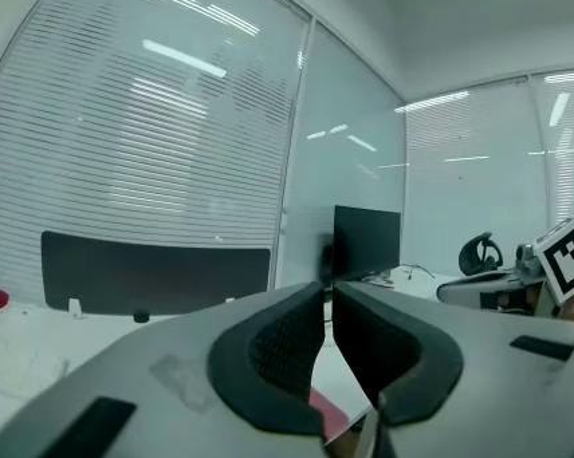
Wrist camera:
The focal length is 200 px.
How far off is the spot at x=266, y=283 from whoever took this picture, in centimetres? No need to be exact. I'd estimate 87 centimetres.
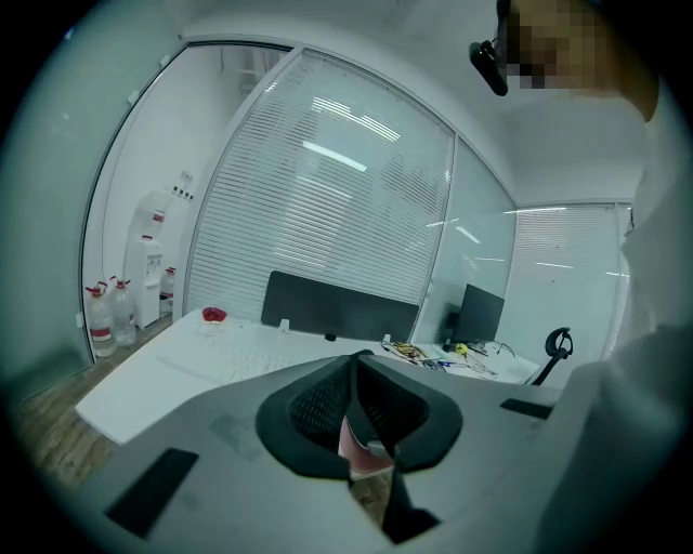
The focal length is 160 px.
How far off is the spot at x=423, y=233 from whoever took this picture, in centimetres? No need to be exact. I'd estimate 89 centimetres.
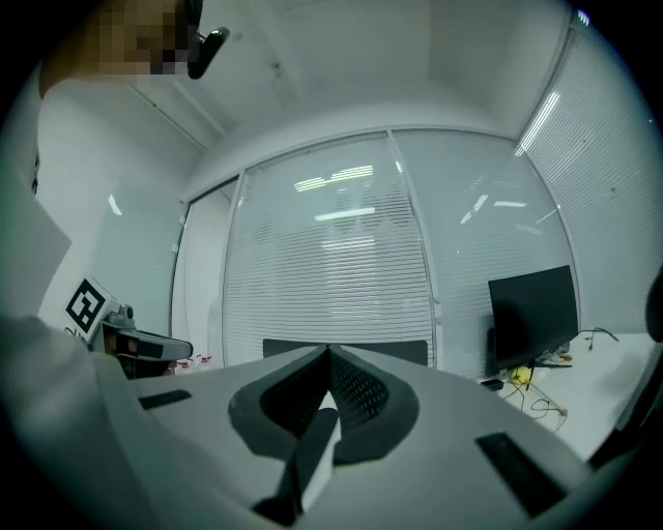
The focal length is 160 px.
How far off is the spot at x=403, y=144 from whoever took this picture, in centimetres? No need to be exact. I'd estimate 86 centimetres.
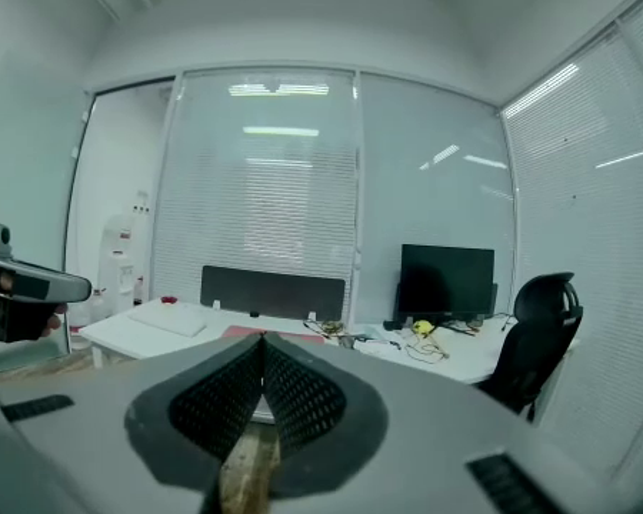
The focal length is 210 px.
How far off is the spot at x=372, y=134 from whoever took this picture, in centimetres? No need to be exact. I'd estimate 121 centimetres.
